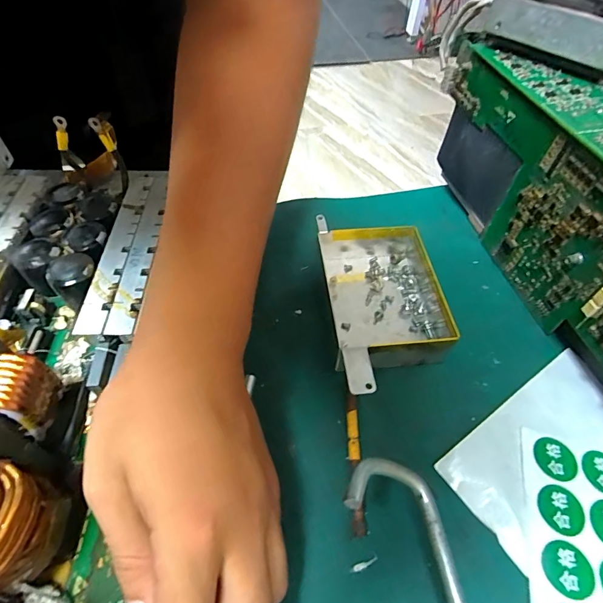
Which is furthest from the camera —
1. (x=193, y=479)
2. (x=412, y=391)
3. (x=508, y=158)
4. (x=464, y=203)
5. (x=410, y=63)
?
(x=410, y=63)

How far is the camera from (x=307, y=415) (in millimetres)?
246

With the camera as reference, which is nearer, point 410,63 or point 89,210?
point 89,210

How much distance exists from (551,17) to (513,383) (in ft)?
0.792

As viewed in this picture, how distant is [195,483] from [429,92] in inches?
97.07

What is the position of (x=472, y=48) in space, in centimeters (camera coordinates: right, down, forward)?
(13.1, -19.4, 30.5)

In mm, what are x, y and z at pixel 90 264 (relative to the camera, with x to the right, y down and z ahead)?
(-140, -25, 264)

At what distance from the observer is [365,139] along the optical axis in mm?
1842

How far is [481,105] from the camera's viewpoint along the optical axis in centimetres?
30.5

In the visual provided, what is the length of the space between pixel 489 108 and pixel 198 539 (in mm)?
328

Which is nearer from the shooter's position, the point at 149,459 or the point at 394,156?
the point at 149,459

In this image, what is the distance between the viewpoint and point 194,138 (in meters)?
0.205

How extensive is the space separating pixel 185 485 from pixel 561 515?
0.195 metres

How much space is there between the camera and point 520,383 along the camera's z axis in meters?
0.258

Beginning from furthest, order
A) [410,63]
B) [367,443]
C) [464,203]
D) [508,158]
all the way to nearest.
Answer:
[410,63] > [464,203] > [508,158] > [367,443]

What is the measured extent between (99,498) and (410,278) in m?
0.240

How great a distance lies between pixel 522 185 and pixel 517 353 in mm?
118

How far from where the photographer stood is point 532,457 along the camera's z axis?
0.228m

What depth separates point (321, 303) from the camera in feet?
0.953

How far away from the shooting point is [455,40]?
1.064 feet

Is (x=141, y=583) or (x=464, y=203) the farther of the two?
(x=464, y=203)

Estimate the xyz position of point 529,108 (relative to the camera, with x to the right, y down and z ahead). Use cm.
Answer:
(15.0, -12.7, 26.2)

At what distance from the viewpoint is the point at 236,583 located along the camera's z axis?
0.500ft
